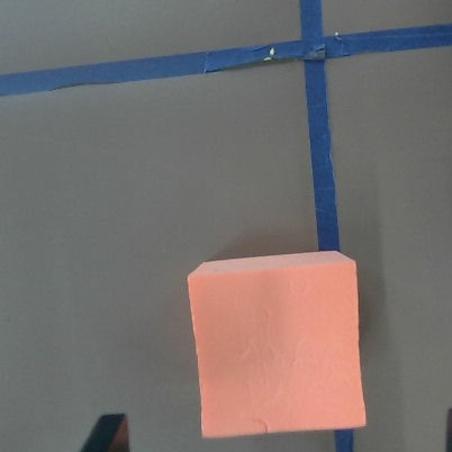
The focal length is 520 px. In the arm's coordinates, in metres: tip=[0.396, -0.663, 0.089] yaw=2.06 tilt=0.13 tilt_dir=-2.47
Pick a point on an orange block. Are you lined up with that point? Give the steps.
Orange block: pixel (276, 344)
Where the gripper would land: (281, 399)
Error right in the image: about -0.001 m
Error up in the image: about 0.020 m
Image right, in the arm's axes = (cos(yaw), sin(yaw)) = (cos(2.06), sin(2.06)) = (-0.470, 0.883)
Image up, in the arm's axes = (-sin(yaw), cos(yaw)) = (-0.883, -0.470)
Move = error right * image right + error up * image up = -0.001 * (-0.470, 0.883) + 0.020 * (-0.883, -0.470) = (-0.017, -0.010) m
New position = tip + move = (0.396, -0.663) + (-0.017, -0.010) = (0.379, -0.673) m
Length of the move = sqrt((-0.017)^2 + (-0.010)^2) = 0.01972 m
Lined up (within 0.02 m)? 0.01972 < 0.02, so yes
